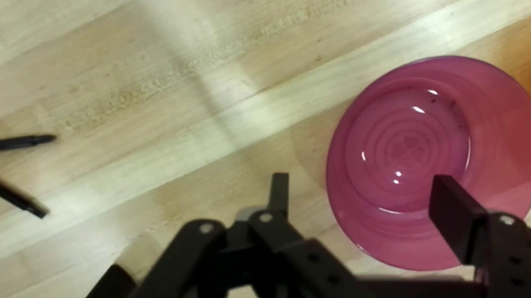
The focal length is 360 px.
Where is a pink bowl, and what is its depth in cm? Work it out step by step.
Pixel: (410, 139)
Edges: (340, 228), (526, 93)
Apparent size = sqrt((526 - 340)^2 + (228 - 93)^2) = 230 px
Physical size ≈ 14.3 cm
Depth = focal length * physical size / apparent size = 360 * 14.3 / 230 = 22.4 cm
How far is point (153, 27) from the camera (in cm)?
21.1
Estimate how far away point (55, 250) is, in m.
0.242
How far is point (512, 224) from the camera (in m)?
0.119
